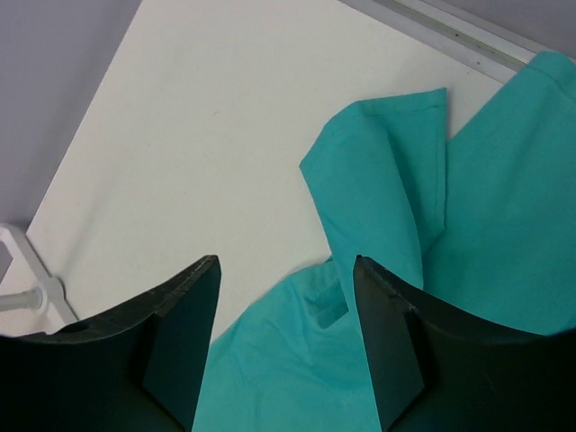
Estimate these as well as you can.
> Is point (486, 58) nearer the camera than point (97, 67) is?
yes
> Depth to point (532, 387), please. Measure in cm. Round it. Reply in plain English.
Maybe 4 centimetres.
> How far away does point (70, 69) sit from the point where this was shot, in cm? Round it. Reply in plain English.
Its depth is about 56 centimetres.
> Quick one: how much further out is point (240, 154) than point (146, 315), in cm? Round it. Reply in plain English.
Point (240, 154) is 34 centimetres farther back.
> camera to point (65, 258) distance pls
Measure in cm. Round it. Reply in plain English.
Roughly 58 centimetres.
